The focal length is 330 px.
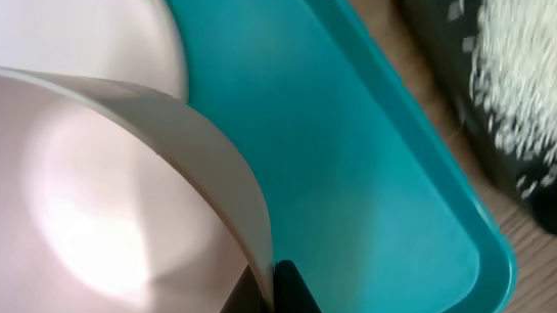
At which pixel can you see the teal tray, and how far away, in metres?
(373, 197), 0.226 metres

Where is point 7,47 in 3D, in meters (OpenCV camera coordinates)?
(-0.167, -0.067, 0.199)

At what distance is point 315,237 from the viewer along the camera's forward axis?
233mm

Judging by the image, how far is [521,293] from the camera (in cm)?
24.8

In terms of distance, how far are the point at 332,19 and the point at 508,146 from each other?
5.56 inches

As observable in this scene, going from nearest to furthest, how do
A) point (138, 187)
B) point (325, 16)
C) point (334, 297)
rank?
point (138, 187)
point (325, 16)
point (334, 297)

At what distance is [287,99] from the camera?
211 mm

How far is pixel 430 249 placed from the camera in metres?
0.235

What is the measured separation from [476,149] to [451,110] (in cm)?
3.0

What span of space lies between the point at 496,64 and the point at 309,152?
4.99 inches

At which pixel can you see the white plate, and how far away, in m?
(56, 24), 0.196 m

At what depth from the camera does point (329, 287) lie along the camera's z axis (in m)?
0.243

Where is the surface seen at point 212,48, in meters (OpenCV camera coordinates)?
(-0.041, -0.067, 0.204)

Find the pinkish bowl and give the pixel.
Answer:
(97, 208)

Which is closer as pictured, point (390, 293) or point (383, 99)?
point (383, 99)

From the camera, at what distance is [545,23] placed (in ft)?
0.651

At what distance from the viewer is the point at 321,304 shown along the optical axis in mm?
246

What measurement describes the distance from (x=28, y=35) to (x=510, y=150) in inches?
12.33

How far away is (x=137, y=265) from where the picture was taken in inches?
5.74

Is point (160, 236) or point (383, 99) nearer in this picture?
point (160, 236)
